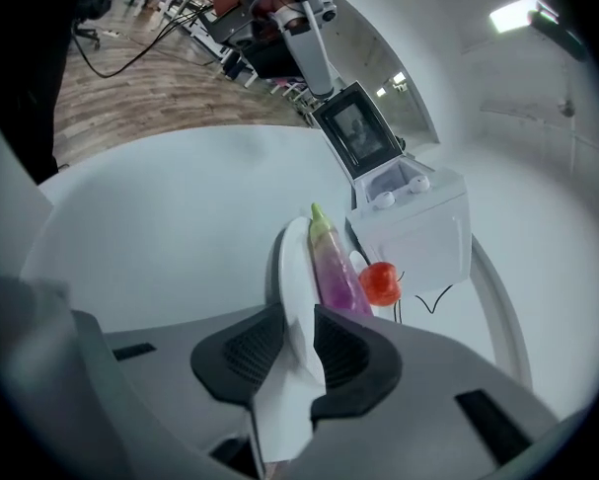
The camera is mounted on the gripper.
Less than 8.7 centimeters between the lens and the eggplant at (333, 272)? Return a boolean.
false
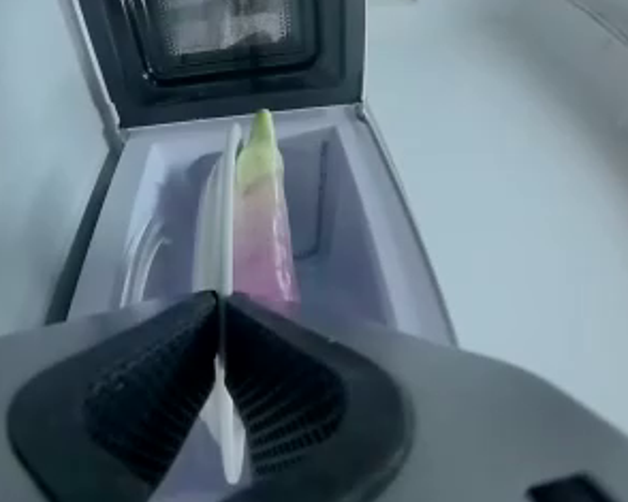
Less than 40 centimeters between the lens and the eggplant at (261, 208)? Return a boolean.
true
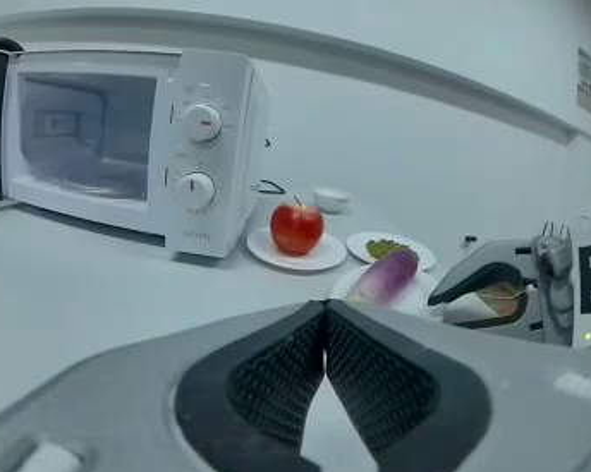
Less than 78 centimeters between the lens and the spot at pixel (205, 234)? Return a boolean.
true
